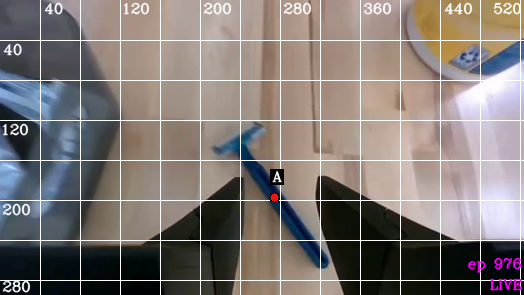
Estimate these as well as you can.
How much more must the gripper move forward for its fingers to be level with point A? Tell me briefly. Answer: I'd say 75 millimeters.
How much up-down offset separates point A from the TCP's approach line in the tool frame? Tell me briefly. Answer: I'd say 46 millimeters down.
